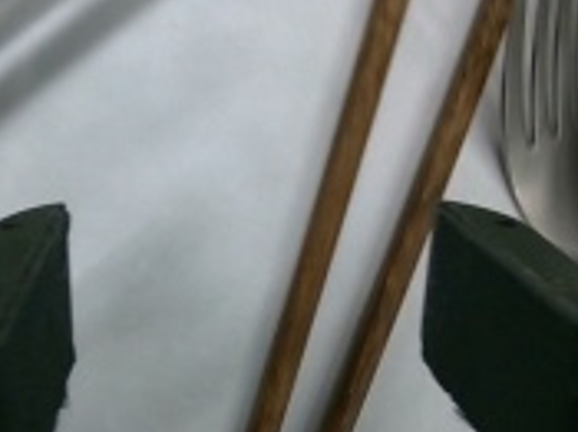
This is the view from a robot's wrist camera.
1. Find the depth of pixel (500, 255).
8.8 cm.
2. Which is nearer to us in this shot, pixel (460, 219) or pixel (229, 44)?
Pixel (460, 219).
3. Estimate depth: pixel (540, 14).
15.4 cm.
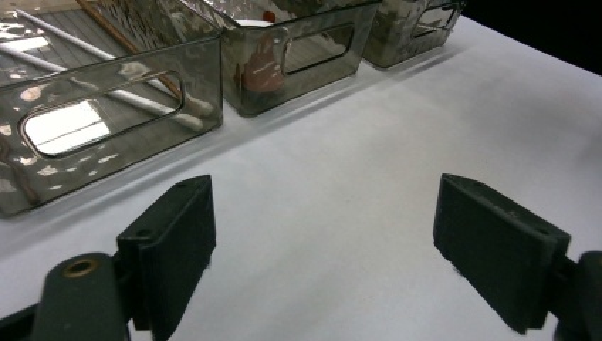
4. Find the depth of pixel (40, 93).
14.2 cm.
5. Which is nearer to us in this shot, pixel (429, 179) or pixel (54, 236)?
Pixel (54, 236).
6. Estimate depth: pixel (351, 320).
16.5 cm.
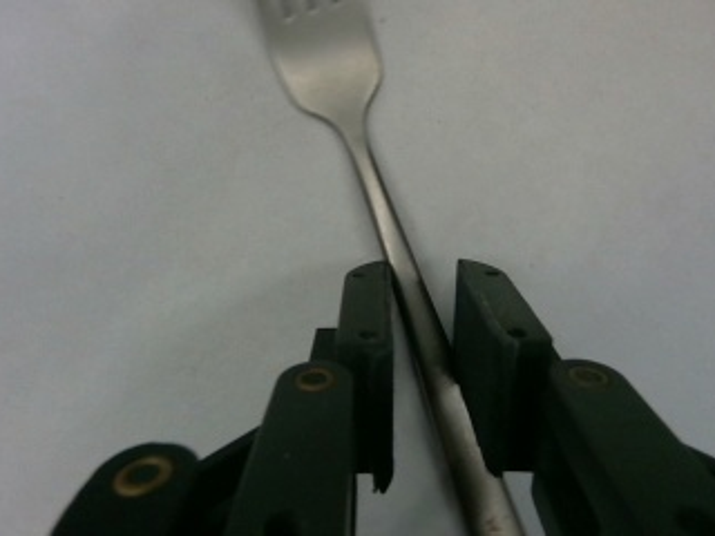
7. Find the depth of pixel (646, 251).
11.0 cm.
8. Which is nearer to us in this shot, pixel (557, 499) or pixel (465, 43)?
Pixel (557, 499).
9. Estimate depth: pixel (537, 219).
11.1 cm.
